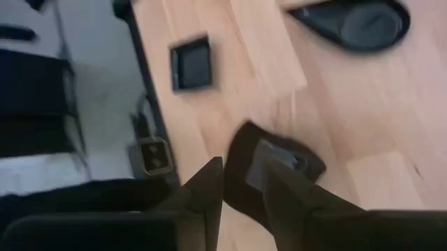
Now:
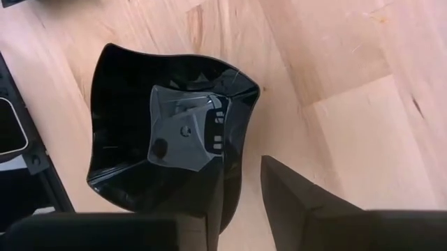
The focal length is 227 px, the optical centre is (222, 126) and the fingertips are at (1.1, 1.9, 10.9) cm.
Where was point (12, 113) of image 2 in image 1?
[165, 148]
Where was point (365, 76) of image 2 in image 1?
[380, 149]
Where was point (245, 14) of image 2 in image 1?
[305, 107]
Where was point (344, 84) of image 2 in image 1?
[366, 152]
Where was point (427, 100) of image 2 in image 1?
[424, 168]
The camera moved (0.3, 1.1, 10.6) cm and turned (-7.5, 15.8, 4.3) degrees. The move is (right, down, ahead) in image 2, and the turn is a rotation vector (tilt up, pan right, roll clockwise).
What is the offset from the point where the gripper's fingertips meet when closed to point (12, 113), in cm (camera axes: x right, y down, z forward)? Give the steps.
Same point in image 1: (165, 148)
Lens distortion: small
Corrected for the turn = (165, 148) rotated by (7.5, -15.8, -4.3) degrees = (93, 126)
Disparity in x = 93 − 12 = 81 px
Pixels from centre = 93 − 222 = -129 px
Depth = (focal length × move right − pixels from centre × move ahead) ÷ disparity = (227 × 0.3 − (-129) × 10.6) ÷ 81 = (68.1 − (-1367.4)) ÷ 81 = 1435.5 ÷ 81 = 17.7 cm
Right of the camera ≈ -16.5 cm
Down from the camera ≈ -1.1 cm
Offset = (right, down, depth) − fingertips = (-16.5, -1.1, 17.7) − (1.1, 1.9, 10.9) = (-17.6, -3.0, 6.8) cm
Is that point where the fingertips would close? no
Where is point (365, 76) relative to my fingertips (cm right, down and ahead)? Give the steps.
Same point in image 1: (380, 149)
Lens distortion: small
Corrected for the turn = (380, 149) rotated by (7.5, -15.8, -4.3) degrees = (300, 110)
Disparity in x = 300 − 365 = -65 px
Pixels from centre = 300 − 222 = 78 px
Depth = (focal length × move right − pixels from centre × move ahead) ÷ disparity = (227 × 0.3 − 78 × 10.6) ÷ (-65) = (68.1 − 826.8) ÷ (-65) = -758.7 ÷ (-65) = 11.7 cm
Right of the camera = (x − centre x) × depth ÷ focal length = (365 − 222) × 11.7 ÷ 227 = 7.4 cm
Down from the camera = (y − centre y) × depth ÷ focal length = (76 − 126) × 11.7 ÷ 227 = -2.6 cm
Offset = (right, down, depth) − fingertips = (7.4, -2.6, 11.7) − (1.1, 1.9, 10.9) = (6.3, -4.5, 0.8) cm
Is that point where the fingertips would close? no
